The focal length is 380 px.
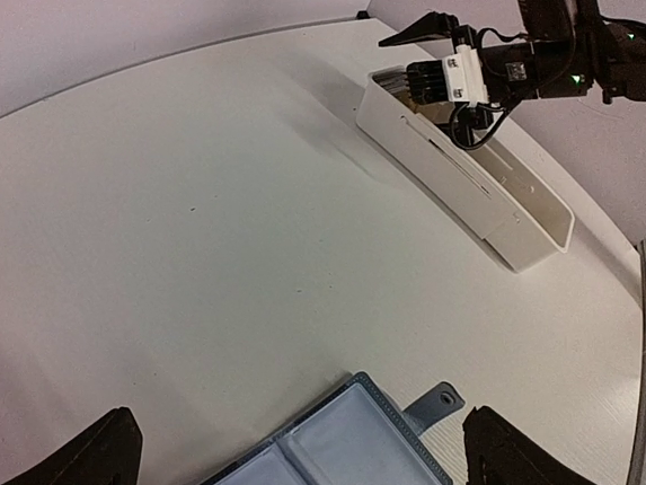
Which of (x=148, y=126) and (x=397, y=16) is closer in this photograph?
(x=148, y=126)

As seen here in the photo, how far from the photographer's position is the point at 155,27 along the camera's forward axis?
1.198 ft

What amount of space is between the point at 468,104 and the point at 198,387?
322mm

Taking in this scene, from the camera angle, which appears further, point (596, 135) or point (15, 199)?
point (596, 135)

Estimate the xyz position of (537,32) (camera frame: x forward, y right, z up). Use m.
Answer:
(0.258, 0.184, 0.176)

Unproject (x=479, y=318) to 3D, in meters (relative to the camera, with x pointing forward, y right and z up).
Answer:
(0.323, 0.141, -0.068)

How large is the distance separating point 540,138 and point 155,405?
73.9 cm

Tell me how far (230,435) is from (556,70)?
380 millimetres

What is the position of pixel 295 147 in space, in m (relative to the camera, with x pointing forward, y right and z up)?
(0.360, -0.025, 0.091)

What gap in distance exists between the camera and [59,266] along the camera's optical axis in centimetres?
21.2

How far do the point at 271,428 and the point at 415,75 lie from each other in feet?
0.902

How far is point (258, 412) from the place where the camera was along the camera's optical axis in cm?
21.4

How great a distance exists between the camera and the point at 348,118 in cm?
42.2

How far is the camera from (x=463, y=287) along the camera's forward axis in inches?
13.23

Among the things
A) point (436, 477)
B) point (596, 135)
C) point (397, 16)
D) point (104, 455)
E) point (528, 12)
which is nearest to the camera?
point (104, 455)

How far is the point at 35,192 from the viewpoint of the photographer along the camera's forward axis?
0.232 metres

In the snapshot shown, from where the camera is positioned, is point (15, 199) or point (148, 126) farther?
point (148, 126)

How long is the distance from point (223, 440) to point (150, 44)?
0.417 metres

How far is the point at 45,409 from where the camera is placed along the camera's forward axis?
164mm

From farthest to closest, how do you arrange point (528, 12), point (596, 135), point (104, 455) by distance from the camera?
1. point (596, 135)
2. point (528, 12)
3. point (104, 455)

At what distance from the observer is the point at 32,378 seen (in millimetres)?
169

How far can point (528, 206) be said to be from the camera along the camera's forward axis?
0.402m

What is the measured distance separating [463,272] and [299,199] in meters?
0.168
